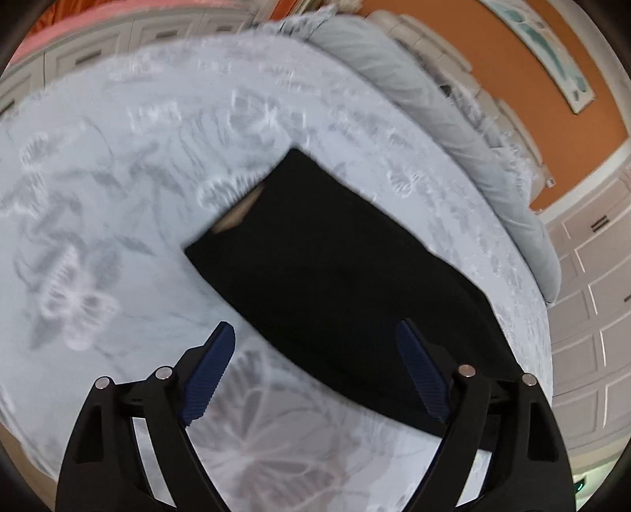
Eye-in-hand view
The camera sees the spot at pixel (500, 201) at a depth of 72.1 cm.
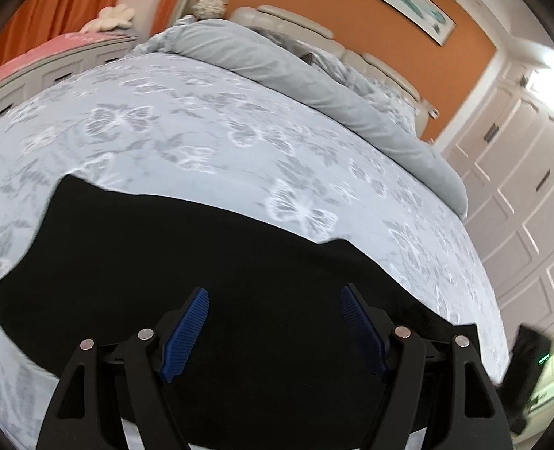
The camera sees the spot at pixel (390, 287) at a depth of 26.8 cm.
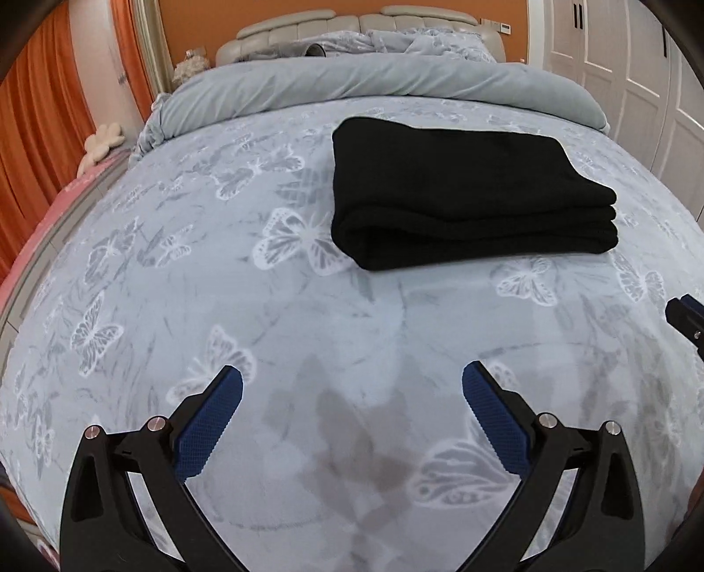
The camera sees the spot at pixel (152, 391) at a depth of 15.6 cm.
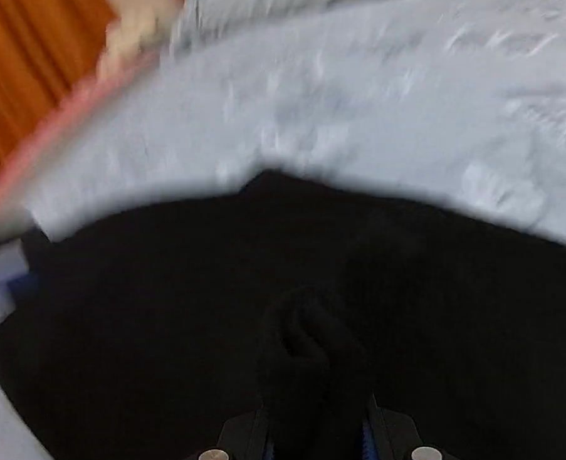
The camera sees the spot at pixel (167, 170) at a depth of 43.4 cm.
